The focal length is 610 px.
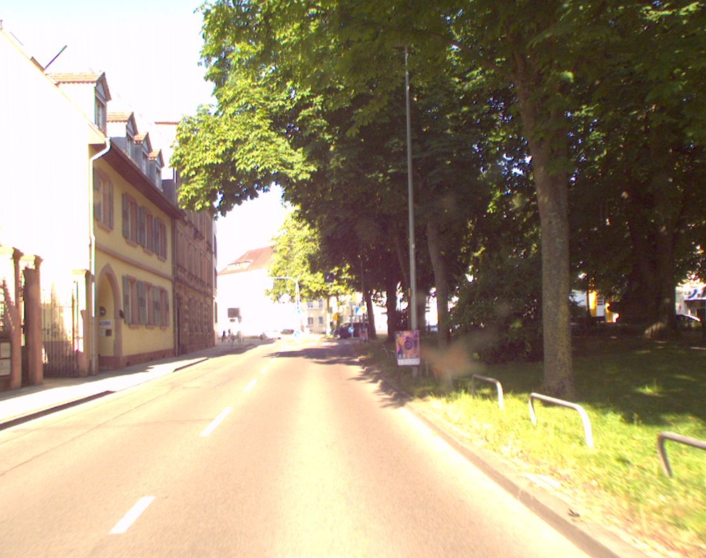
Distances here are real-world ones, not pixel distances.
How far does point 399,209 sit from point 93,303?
11.8 meters

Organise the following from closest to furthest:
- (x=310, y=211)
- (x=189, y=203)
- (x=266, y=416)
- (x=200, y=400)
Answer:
(x=266, y=416) → (x=200, y=400) → (x=189, y=203) → (x=310, y=211)

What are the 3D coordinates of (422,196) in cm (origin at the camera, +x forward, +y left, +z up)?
(1932, -206, 246)

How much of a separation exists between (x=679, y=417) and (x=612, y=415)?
33.9 inches

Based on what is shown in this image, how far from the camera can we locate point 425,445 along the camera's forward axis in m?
7.50

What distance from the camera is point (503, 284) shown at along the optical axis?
57.1 ft

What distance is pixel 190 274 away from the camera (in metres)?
38.6

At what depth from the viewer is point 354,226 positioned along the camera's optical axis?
36.5 metres

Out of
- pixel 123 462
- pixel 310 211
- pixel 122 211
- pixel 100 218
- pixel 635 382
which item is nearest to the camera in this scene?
pixel 123 462

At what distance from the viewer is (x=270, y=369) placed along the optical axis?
819 inches

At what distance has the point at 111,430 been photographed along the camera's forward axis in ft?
29.1

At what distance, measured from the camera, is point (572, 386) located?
431 inches

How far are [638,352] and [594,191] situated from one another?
7.40m

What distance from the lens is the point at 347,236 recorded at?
120 feet

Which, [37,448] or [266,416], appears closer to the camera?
[37,448]

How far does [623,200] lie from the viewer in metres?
21.8

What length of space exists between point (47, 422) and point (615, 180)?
18.1 metres

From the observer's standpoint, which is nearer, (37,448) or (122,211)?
(37,448)

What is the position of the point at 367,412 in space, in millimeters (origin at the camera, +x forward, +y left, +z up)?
(10377, -207, -2288)

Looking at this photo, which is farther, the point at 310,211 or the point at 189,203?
the point at 310,211

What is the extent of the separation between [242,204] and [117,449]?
44.7ft

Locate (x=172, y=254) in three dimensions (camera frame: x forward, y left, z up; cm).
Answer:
(3304, 1014, 128)

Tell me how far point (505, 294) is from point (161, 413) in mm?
10150
